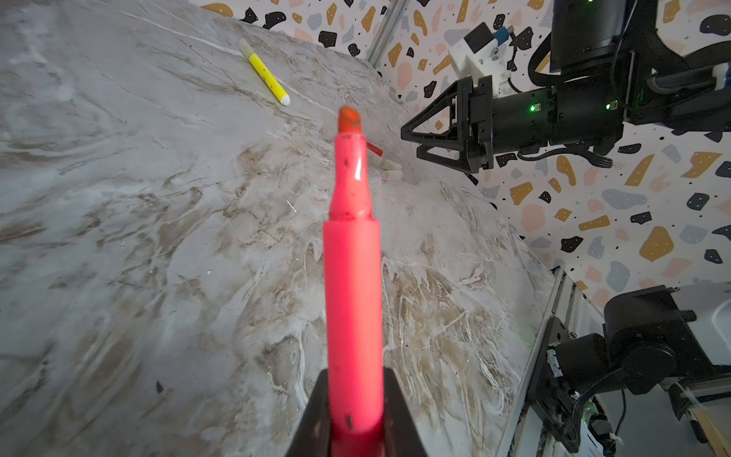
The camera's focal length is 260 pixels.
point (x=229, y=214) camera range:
9.6 inches
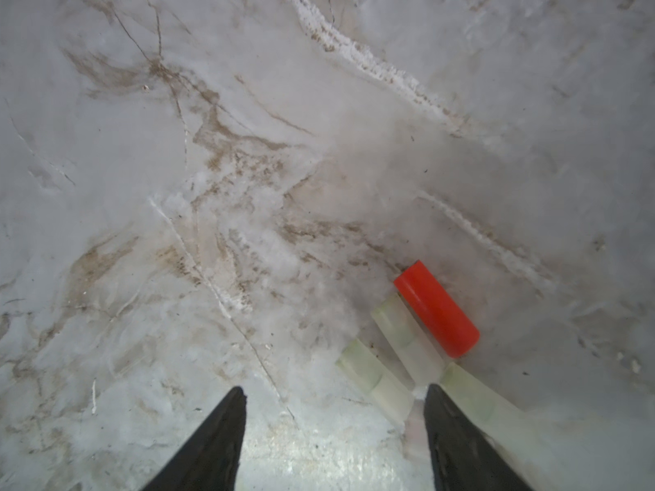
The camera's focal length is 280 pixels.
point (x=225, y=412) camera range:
3.2 inches
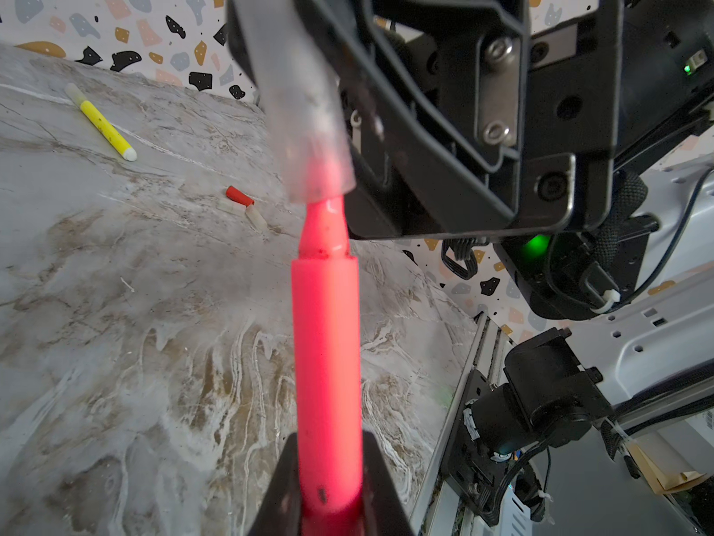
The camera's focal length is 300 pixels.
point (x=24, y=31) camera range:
16.1 inches
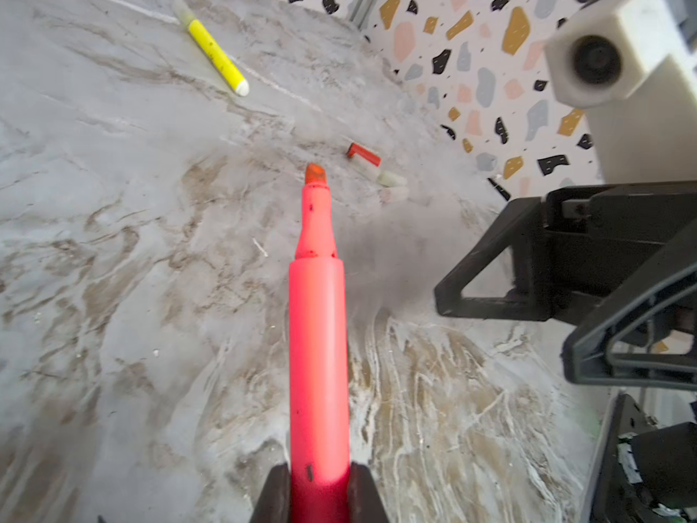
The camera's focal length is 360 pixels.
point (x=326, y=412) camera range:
3.2 inches
